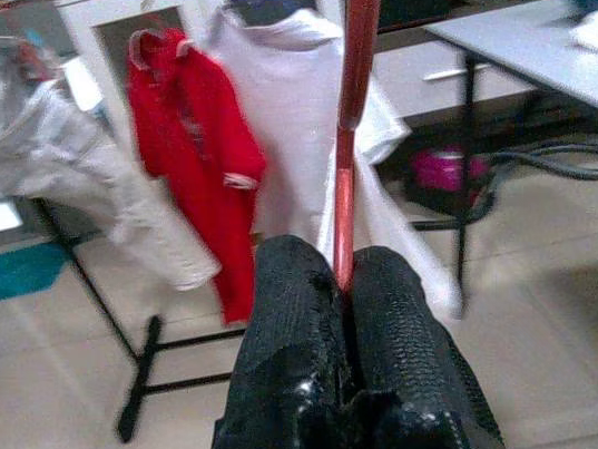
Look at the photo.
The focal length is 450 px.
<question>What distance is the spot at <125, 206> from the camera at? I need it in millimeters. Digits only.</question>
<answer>757</answer>
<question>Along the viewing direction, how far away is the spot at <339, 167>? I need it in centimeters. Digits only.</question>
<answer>10</answer>
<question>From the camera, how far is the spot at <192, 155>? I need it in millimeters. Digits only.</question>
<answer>783</answer>
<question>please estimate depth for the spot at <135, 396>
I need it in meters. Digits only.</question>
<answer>1.04</answer>
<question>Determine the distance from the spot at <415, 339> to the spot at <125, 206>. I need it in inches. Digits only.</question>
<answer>30</answer>
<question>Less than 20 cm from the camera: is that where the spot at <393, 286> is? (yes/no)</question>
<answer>yes</answer>
